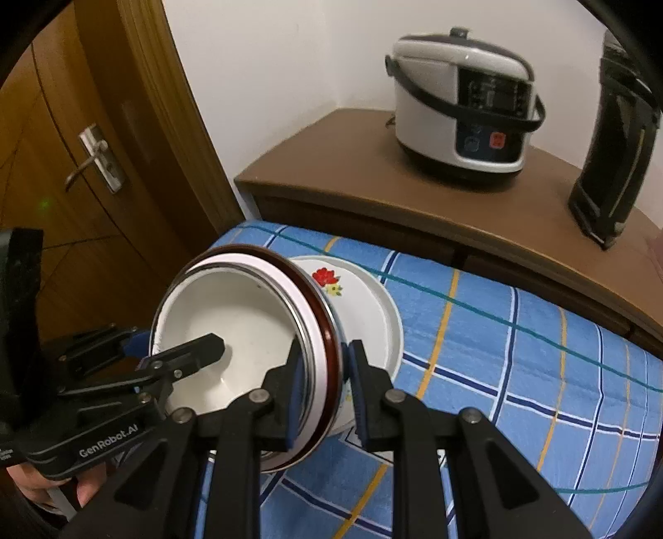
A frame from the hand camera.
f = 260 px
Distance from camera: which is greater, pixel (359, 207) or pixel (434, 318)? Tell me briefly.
My answer is pixel (359, 207).
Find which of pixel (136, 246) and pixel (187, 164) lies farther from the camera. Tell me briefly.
Pixel (136, 246).
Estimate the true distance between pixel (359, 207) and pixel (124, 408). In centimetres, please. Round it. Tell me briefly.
31 cm or so.
